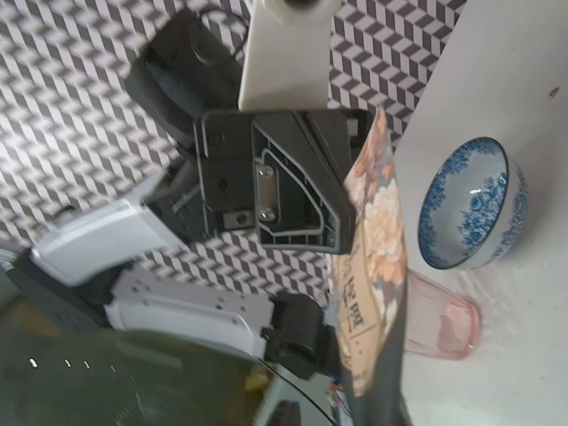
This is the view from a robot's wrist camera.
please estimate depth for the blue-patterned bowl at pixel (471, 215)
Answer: The depth is 13.6 in.
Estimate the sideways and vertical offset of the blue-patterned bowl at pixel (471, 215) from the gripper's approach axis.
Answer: It's 6.1 in right and 2.8 in down.
